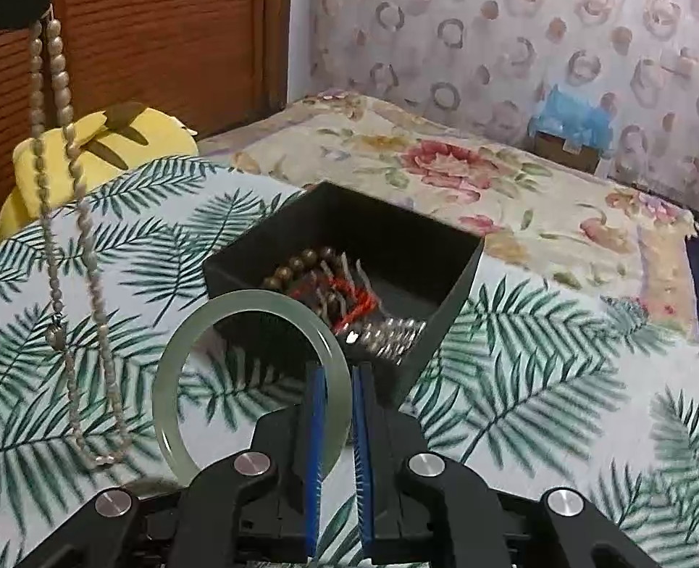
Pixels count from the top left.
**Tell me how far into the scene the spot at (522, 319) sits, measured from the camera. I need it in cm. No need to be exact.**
It's 31 cm away.

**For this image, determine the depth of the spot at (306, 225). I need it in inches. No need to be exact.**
Roughly 13 in from the viewpoint.

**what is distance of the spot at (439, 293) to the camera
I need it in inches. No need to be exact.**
I'd estimate 12 in.

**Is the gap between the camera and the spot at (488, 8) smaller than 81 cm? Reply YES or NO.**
NO.

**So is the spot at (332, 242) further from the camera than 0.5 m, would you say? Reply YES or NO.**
NO.

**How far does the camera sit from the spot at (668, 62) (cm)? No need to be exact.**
Depth: 138 cm.

